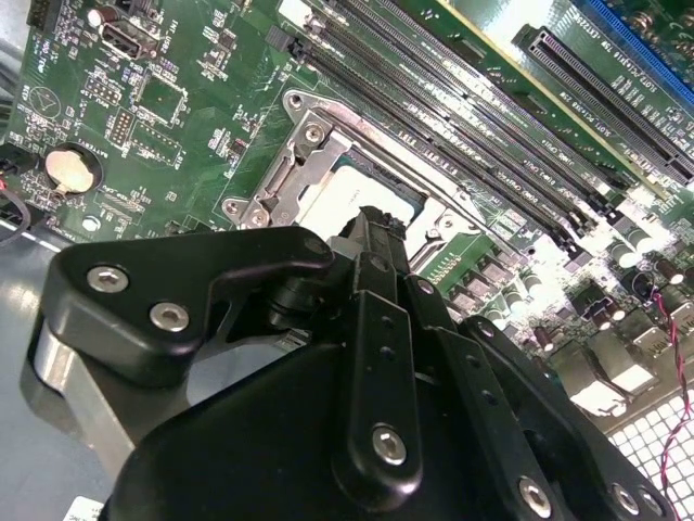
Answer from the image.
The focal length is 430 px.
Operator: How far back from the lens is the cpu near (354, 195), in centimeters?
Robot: It's 18.1 cm away.
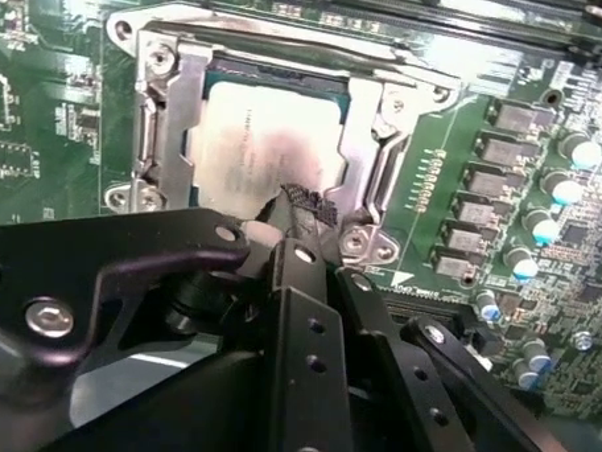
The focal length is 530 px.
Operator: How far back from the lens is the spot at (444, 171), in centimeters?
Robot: It's 17.0 cm away.
